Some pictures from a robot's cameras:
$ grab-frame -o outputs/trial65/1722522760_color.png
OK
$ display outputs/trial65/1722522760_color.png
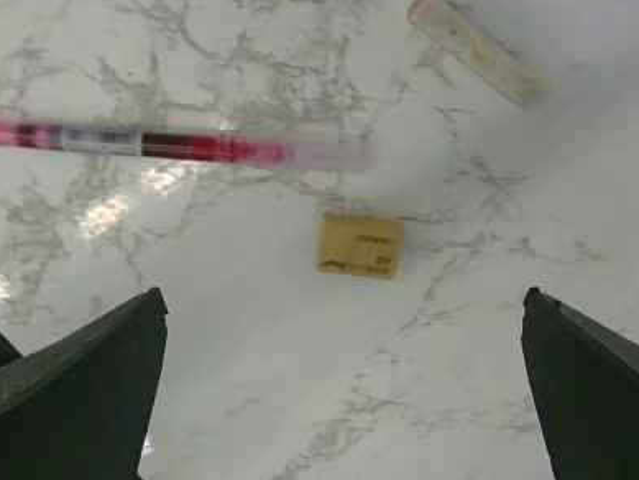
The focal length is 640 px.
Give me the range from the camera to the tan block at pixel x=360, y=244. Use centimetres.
About 25cm
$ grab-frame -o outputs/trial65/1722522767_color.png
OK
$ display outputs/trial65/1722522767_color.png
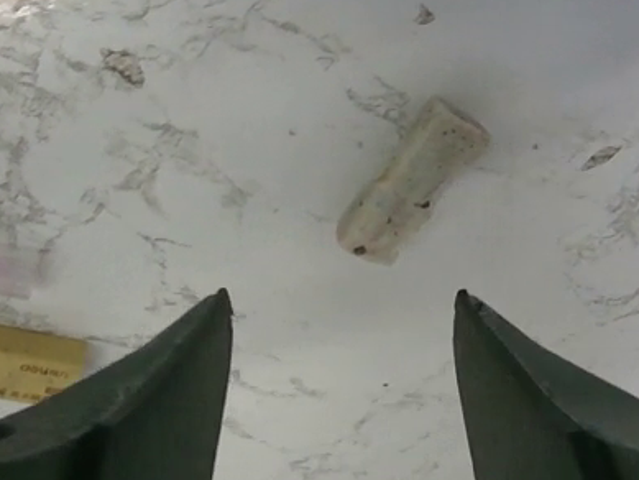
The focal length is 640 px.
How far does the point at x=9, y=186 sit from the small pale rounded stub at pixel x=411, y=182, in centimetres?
About 12cm
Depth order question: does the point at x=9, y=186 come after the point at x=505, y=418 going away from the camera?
Yes
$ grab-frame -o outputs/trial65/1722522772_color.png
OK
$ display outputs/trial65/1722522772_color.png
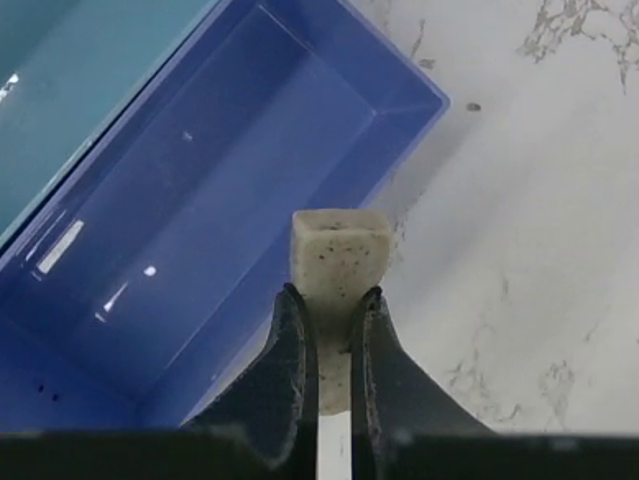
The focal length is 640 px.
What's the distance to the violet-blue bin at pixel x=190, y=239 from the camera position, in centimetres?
About 26cm
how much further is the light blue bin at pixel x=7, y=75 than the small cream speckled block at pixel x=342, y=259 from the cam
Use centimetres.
About 11cm
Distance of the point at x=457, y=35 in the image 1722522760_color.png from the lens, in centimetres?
About 23cm
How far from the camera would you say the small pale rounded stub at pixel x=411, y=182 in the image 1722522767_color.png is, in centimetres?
About 19cm
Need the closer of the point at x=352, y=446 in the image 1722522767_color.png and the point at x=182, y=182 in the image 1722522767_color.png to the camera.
The point at x=182, y=182 in the image 1722522767_color.png
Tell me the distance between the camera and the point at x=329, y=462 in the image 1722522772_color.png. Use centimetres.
About 9cm
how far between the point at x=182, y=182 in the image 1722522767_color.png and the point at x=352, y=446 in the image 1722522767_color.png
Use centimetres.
About 15cm
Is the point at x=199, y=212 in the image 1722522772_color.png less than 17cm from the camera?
No
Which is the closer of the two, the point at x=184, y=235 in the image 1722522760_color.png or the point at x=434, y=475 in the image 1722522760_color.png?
The point at x=184, y=235 in the image 1722522760_color.png
